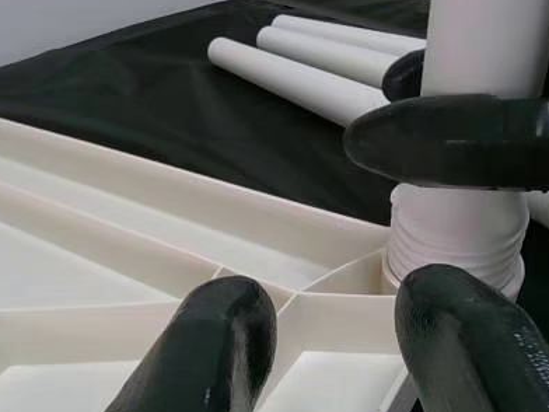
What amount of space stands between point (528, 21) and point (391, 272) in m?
0.10

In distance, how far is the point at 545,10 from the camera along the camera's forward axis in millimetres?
158

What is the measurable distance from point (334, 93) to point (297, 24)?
17.2 cm

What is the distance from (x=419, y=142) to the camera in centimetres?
16.4

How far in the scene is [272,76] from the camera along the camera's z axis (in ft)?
1.34

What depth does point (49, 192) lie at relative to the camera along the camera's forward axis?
32.2cm

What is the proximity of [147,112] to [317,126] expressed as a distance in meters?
0.13

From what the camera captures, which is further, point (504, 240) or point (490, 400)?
point (504, 240)

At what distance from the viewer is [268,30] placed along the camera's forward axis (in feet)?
1.56

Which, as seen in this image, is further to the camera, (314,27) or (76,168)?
(314,27)

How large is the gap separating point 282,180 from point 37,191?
14.1cm

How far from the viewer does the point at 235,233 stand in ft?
0.87

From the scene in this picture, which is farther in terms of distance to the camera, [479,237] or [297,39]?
[297,39]

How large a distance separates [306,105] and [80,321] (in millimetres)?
240

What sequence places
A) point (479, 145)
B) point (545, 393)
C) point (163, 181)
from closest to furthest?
point (545, 393), point (479, 145), point (163, 181)

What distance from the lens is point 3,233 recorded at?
28.2cm

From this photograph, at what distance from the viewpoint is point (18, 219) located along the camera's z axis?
11.19 inches

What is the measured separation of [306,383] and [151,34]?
0.48 m

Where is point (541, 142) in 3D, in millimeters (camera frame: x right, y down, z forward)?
(70, -17, 146)

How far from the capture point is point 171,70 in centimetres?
48.7

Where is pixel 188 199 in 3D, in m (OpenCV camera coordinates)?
(-0.042, -0.002, 0.277)

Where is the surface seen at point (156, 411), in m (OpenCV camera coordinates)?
(-0.013, 0.023, 0.060)

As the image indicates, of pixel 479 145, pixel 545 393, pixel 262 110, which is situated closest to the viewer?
pixel 545 393
